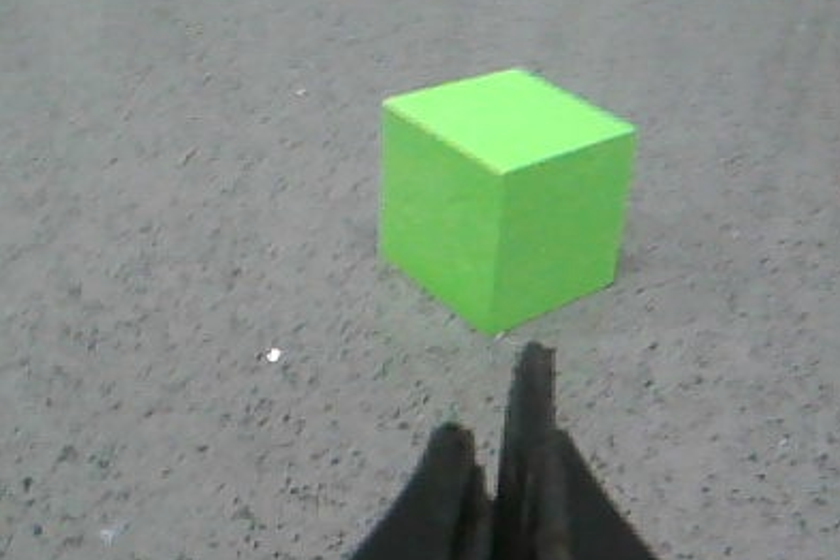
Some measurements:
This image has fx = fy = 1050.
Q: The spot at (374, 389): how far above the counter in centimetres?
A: 0
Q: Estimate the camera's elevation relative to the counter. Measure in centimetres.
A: 20
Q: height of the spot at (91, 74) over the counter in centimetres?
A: 0
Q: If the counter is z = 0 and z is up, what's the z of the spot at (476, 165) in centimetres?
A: 6
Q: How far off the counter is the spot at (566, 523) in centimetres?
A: 13
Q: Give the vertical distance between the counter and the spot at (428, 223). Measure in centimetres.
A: 3
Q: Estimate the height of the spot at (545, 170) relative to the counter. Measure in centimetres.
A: 6
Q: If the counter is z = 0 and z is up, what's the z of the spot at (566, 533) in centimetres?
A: 13
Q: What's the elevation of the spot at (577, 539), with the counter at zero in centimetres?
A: 13
